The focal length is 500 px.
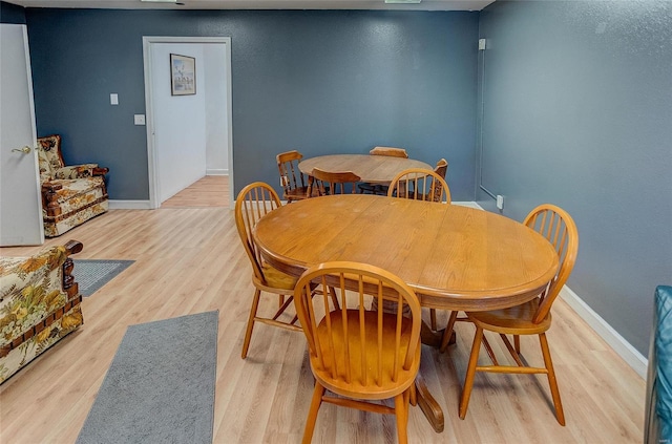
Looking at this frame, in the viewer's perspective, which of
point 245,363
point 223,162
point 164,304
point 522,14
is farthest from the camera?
point 223,162

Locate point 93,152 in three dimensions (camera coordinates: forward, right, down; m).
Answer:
(5.71, -2.75, -0.79)

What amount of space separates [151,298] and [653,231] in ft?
9.65

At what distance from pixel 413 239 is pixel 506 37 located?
11.0 feet

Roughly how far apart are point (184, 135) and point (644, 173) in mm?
5819

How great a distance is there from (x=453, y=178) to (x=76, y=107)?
4.33 m

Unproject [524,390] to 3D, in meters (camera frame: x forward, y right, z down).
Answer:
(2.31, 0.87, 0.78)

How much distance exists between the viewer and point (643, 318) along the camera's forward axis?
8.14ft

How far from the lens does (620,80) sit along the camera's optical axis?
2725 millimetres

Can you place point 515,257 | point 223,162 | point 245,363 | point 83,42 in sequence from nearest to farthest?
point 515,257
point 245,363
point 83,42
point 223,162

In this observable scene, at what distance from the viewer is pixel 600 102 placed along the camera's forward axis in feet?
9.64

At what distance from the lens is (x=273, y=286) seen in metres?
2.40

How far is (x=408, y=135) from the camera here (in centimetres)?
569

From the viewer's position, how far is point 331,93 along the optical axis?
560 centimetres

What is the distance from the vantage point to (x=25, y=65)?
418cm

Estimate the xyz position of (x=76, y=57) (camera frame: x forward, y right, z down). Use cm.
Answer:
(552, -285, -181)

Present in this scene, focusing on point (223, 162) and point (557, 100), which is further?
point (223, 162)

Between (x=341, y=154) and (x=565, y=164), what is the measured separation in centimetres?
254

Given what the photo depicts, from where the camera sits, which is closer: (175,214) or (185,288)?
(185,288)

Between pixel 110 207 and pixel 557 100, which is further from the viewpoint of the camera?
pixel 110 207

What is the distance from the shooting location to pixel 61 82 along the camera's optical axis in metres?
5.57

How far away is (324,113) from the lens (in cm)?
565

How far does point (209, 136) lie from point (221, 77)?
96 cm
